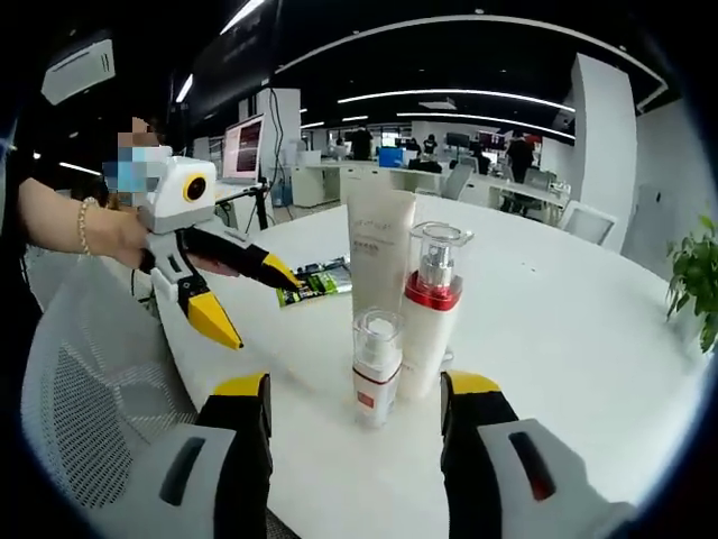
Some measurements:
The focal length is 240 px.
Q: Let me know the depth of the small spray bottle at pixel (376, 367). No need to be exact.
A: 0.14 meters
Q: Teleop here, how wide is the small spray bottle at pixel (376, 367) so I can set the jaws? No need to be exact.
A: 0.03 meters
